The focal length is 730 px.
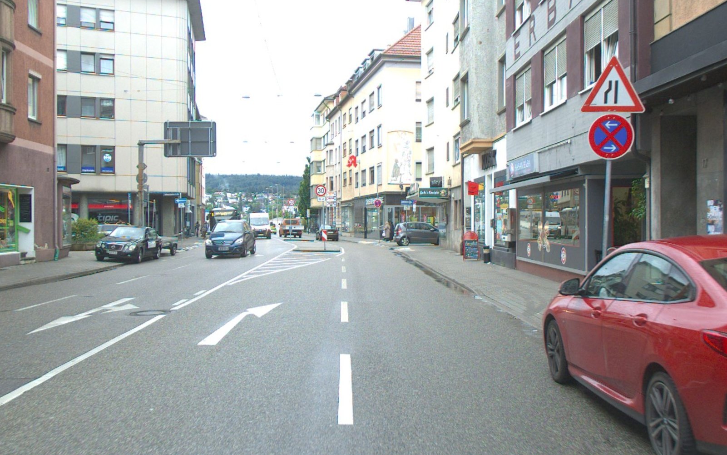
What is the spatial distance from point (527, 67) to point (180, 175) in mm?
38431

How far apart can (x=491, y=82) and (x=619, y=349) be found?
74.0ft

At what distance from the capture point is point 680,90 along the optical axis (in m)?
11.0

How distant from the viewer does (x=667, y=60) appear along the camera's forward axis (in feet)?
40.1

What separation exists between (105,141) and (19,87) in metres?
27.8

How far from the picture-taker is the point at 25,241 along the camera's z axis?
2666cm

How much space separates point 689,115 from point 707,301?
867 centimetres

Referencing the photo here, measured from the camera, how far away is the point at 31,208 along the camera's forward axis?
26.7 m

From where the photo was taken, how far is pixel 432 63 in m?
43.7

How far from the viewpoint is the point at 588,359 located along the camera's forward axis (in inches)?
263

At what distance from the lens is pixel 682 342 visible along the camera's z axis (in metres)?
4.70

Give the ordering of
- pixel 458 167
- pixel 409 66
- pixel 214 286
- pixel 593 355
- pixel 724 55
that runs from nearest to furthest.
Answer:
pixel 593 355 → pixel 724 55 → pixel 214 286 → pixel 458 167 → pixel 409 66

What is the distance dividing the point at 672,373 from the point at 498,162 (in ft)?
72.6

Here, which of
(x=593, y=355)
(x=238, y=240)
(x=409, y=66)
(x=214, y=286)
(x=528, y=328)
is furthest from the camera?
(x=409, y=66)

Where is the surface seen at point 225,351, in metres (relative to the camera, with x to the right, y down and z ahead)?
(-1.66, 1.42, 8.84)

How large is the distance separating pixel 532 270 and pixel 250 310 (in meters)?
11.1

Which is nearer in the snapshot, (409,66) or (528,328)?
(528,328)

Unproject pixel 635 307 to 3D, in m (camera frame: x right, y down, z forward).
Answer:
(2.03, 0.57, 5.54)

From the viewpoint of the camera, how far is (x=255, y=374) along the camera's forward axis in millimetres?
7465

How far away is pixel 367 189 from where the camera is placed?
68.6 metres

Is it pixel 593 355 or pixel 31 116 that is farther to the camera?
pixel 31 116

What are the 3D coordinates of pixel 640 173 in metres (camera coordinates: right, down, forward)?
(5.91, -1.09, 15.77)

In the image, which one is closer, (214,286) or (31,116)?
(214,286)
